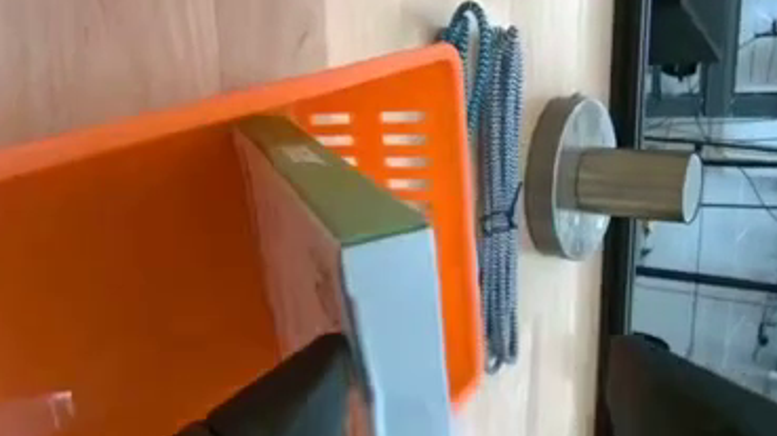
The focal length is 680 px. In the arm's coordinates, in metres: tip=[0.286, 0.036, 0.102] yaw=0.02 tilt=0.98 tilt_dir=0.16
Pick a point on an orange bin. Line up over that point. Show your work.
Orange bin: pixel (95, 264)
Going straight down, the gripper lands at: (79, 258)
Error right in the image ≈ 0.004 m
Error up in the image ≈ -0.002 m
Image right, in the arm's axes = (cos(yaw), sin(yaw)) = (cos(0.02), sin(0.02)) = (1.000, 0.020)
Image up, in the arm's axes = (-sin(yaw), cos(yaw)) = (-0.020, 1.000)
Move = error right × image right + error up × image up = 0.004 × (1.000, 0.020) + (-0.002) × (-0.020, 1.000) = (0.004, -0.002) m
New position = tip + move = (0.286, 0.036) + (0.004, -0.002) = (0.290, 0.034) m
Length of the move = √(0.004² + (-0.002)²) = 0.004 m
Lined up before the move (within 0.02 m)? 0.004 < 0.02, so yes
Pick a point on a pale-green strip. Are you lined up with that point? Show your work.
Pale-green strip: pixel (375, 327)
Going straight down, the gripper lands at: (79, 258)
Error right in the image ≈ -0.014 m, after correcting for the viewing angle (in raw pixels, the point is right of the landing spot)
Error up in the image ≈ 0.008 m, after correcting for the viewing angle (in raw pixels, the point is below the landing spot)
Image right, in the arm's axes = (cos(yaw), sin(yaw)) = (cos(0.02), sin(0.02)) = (1.000, 0.020)
Image up, in the arm's axes = (-sin(yaw), cos(yaw)) = (-0.020, 1.000)
Move = error right × image right + error up × image up = -0.014 × (1.000, 0.020) + 0.008 × (-0.020, 1.000) = (-0.014, 0.008) m
New position = tip + move = (0.286, 0.036) + (-0.014, 0.008) = (0.272, 0.044) m
Length of the move = √((-0.014)² + 0.008²) = 0.016 m
Lined up (within 0.02 m)? 0.016 < 0.02, so yes
